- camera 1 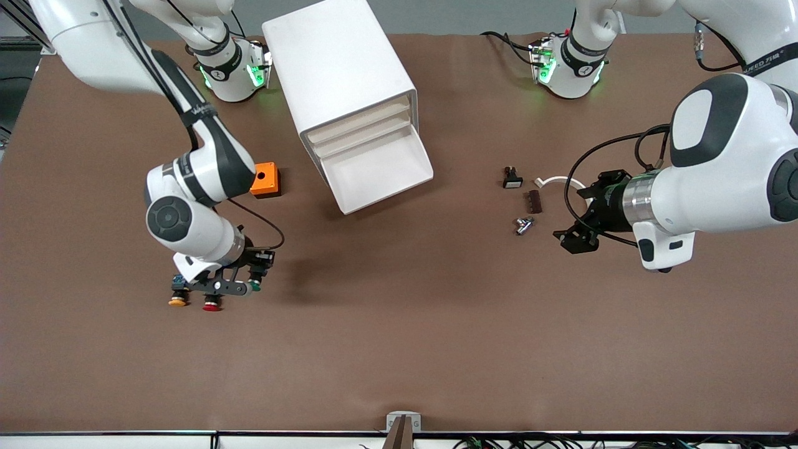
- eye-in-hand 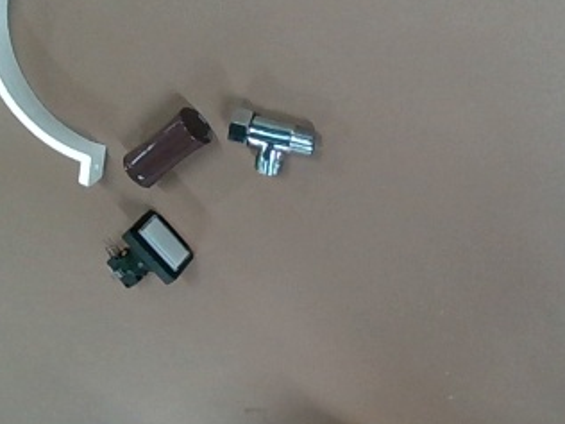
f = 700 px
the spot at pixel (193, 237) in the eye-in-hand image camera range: 55.3 cm
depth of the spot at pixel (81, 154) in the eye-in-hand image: 52.0 cm
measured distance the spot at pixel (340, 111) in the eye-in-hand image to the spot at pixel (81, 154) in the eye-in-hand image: 18.8 cm
